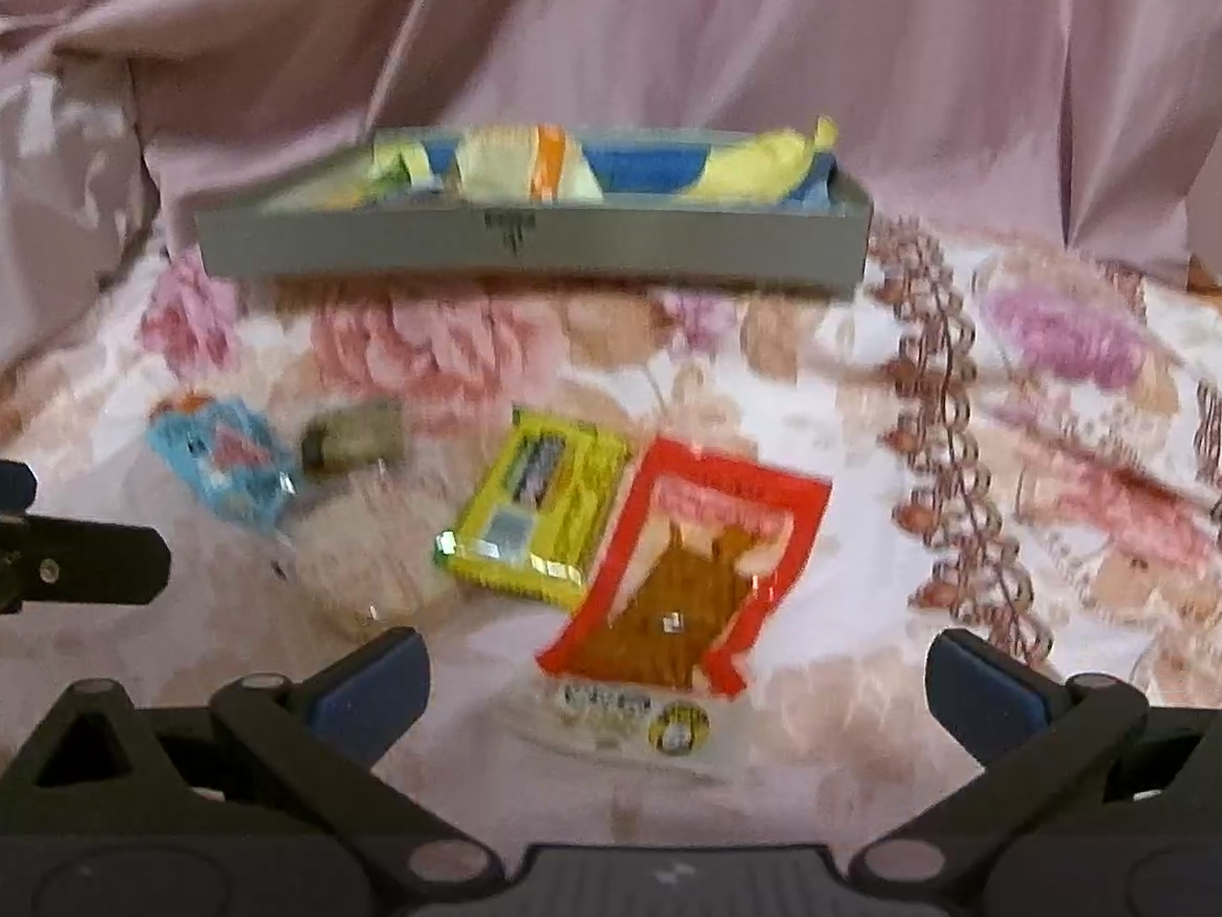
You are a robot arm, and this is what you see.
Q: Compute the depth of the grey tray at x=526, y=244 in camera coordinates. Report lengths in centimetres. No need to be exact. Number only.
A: 35
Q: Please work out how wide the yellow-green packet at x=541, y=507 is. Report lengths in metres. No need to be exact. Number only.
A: 0.05
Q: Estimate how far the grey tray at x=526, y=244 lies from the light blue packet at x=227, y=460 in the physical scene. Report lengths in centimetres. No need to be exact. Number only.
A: 17
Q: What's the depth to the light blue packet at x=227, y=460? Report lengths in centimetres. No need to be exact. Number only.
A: 31
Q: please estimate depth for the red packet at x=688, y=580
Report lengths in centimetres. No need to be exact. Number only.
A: 29
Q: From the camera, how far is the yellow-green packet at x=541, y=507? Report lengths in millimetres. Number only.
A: 299
